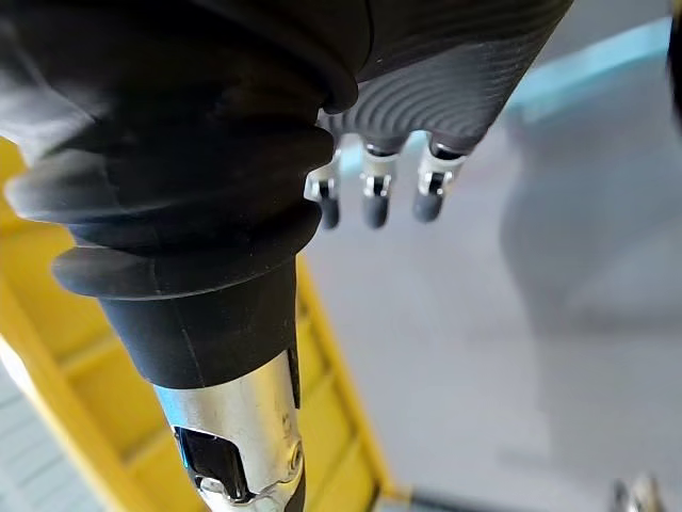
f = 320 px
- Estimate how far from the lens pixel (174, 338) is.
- 6.8 centimeters.
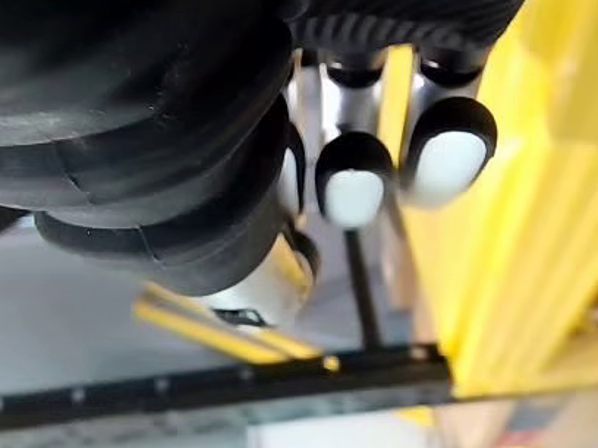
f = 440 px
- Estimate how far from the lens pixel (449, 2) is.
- 8.1 centimeters.
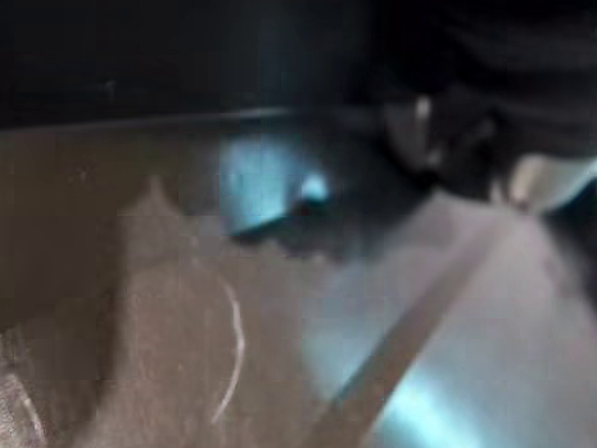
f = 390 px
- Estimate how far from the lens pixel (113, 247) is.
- 6.1 centimeters.
